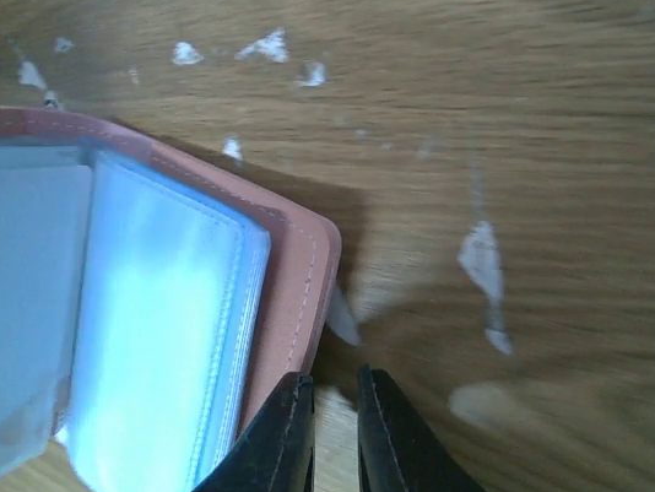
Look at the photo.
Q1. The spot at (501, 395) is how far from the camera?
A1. I'd say 8.4 cm.

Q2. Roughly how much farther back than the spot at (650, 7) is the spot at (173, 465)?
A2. That's about 5.1 cm.

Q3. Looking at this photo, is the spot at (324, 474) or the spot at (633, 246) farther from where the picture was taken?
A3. I think the spot at (324, 474).

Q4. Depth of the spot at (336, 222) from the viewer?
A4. It's 9.6 cm away.

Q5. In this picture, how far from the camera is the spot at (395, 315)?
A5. Roughly 9.3 cm from the viewpoint.

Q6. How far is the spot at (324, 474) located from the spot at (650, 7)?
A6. I'd say 10.5 cm.

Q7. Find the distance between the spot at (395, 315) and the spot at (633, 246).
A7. ~4.2 cm

